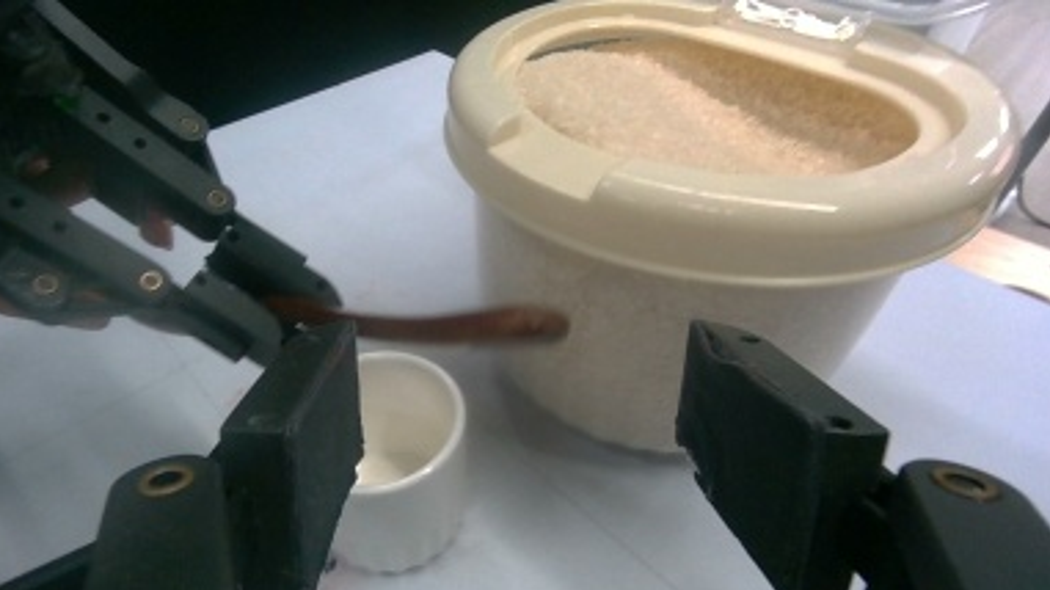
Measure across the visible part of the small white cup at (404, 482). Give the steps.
Physical size ≈ 8.3 cm
Edge pixels: (392, 570), (421, 360)
Apparent size = √((421 - 392)² + (570 - 360)²) = 212 px
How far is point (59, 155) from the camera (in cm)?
16.8
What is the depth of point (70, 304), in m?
0.14
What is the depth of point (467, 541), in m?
0.25
